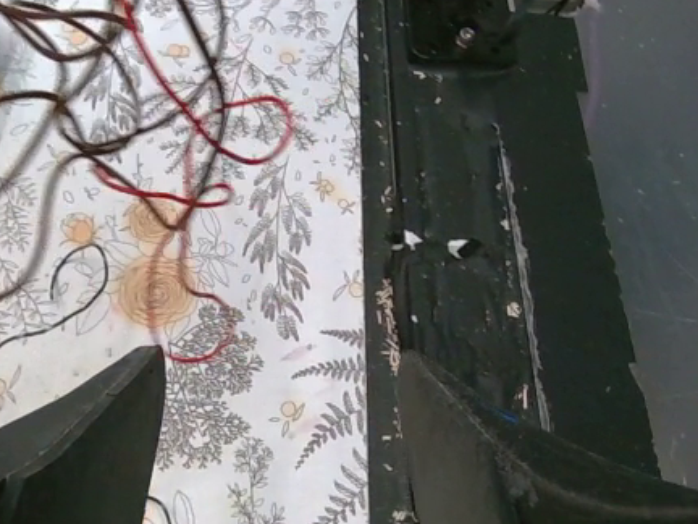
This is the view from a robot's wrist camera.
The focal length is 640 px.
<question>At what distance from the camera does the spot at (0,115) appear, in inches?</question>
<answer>approx. 13.7 in</answer>
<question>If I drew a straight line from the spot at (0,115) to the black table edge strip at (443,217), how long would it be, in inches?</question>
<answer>approx. 10.3 in</answer>
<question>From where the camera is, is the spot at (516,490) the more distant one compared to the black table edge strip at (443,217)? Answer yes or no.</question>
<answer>no</answer>
